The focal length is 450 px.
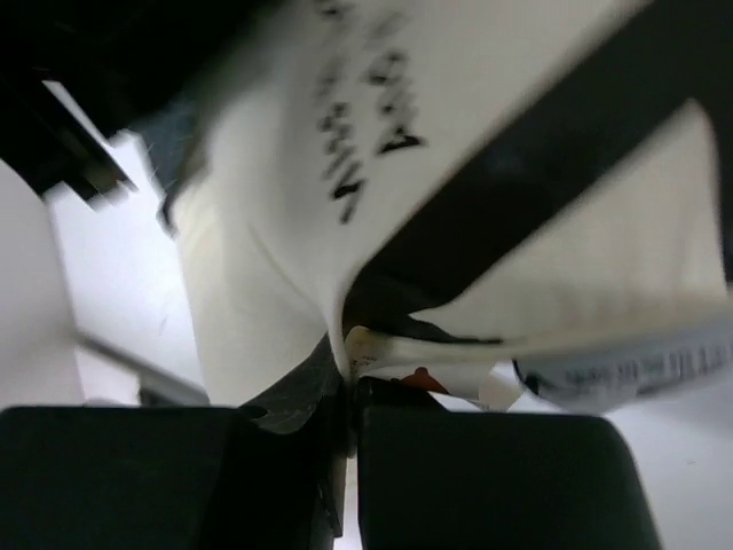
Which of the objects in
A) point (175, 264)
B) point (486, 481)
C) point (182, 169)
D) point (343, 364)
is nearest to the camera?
point (486, 481)

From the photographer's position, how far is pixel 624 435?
9.58 inches

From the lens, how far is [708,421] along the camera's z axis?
219 mm

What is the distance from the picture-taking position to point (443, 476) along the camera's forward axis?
3.0 centimetres

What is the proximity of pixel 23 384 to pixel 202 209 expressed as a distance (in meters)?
0.630

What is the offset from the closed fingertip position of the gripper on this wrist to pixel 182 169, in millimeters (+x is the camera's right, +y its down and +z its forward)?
(-83, -66, 55)

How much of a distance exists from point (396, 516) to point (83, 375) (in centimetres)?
81.6

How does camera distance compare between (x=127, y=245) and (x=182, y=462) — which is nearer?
(x=182, y=462)

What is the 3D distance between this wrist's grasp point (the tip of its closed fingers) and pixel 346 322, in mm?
19

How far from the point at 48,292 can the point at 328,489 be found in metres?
0.747

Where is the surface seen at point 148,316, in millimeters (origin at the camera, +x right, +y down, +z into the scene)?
(-277, 55, 543)

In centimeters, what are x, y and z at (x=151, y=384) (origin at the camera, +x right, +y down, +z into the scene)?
(-28.5, 14.3, 56.4)

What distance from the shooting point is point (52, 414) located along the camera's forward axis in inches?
1.32

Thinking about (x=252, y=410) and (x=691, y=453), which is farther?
(x=691, y=453)

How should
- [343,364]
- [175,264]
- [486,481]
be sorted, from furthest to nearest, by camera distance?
[175,264] > [343,364] > [486,481]

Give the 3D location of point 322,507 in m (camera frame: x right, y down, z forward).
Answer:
(-0.008, 0.034, 0.065)

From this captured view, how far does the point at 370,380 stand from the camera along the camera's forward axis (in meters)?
0.092

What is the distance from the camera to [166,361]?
21.16 inches

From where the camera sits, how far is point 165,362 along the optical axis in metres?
0.540

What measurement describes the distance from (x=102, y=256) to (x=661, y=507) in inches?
24.94

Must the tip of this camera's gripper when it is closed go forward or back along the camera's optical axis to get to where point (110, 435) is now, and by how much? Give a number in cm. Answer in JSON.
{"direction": "back", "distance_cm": 11.7}

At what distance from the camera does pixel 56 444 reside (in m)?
0.032

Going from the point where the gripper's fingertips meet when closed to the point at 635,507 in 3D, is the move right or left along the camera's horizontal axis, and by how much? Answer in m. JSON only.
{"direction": "right", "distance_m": 0.023}

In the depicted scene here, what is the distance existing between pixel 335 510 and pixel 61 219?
730 millimetres

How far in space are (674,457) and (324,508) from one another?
9.42 inches

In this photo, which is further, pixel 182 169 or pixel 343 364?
pixel 182 169

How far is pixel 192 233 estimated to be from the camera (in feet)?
0.716
